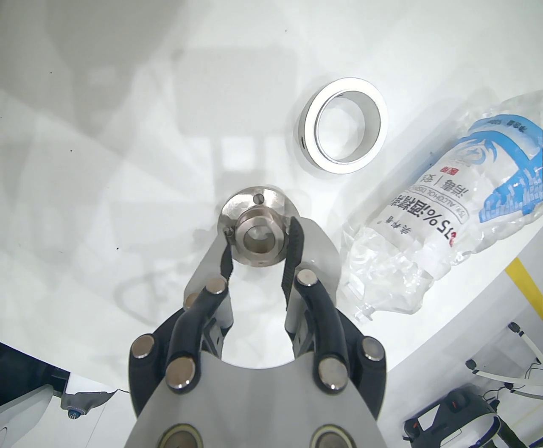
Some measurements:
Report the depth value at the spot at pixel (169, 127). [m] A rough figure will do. 0.12 m
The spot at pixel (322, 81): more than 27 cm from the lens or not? no
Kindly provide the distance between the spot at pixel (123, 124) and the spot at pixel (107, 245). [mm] 84 mm
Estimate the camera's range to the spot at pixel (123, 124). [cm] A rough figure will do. 12 cm
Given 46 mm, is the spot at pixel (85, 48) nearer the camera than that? no
